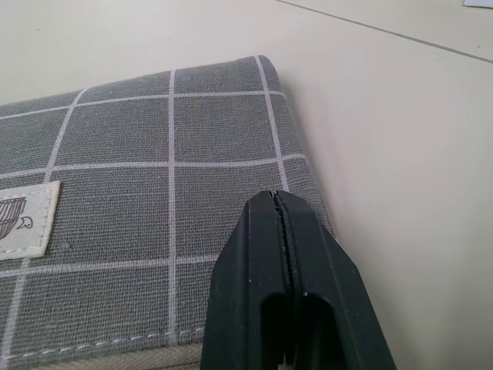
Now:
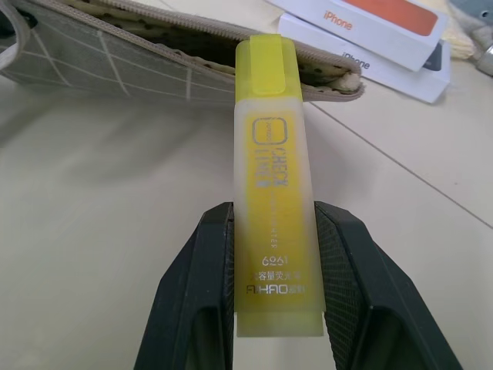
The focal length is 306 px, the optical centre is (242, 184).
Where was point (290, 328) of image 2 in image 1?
out of view
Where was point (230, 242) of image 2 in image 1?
on the gripper
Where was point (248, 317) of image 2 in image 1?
out of view
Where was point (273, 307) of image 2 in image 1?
out of view
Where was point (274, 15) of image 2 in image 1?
out of view
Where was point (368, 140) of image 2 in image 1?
out of view
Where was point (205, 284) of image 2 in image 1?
on the gripper
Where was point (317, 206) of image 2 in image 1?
on the gripper
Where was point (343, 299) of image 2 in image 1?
on the gripper
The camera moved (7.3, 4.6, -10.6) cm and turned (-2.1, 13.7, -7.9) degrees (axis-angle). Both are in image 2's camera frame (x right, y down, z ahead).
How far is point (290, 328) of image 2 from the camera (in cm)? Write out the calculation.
Match in image 1: out of view, so can't triangulate
Depth: about 7.8 cm
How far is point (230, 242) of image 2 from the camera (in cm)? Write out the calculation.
Match in image 1: it moves with the camera, so can't triangulate
Depth: about 7.7 cm
